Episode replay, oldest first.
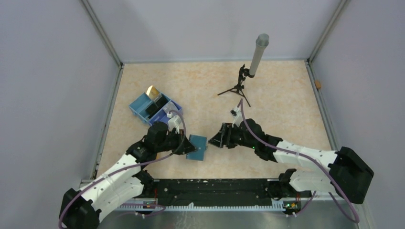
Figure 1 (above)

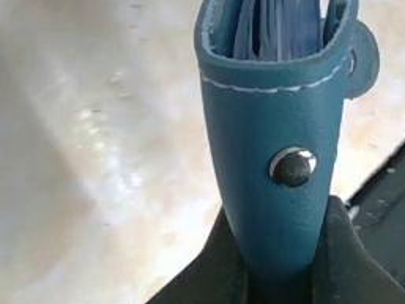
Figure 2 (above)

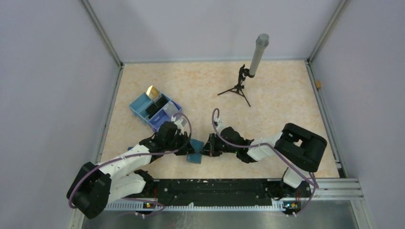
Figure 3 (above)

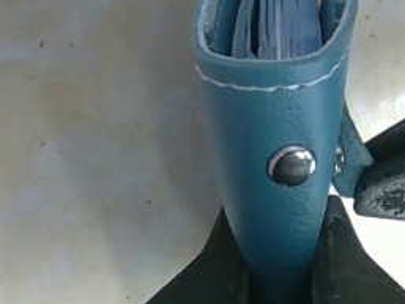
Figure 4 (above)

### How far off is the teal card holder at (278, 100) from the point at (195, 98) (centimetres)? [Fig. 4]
8.3 centimetres.

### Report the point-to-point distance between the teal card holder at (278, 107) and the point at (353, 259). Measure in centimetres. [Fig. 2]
3.0 centimetres.

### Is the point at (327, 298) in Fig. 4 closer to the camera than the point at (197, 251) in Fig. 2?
Yes.

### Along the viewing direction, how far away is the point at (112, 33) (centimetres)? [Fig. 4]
15.2 centimetres.

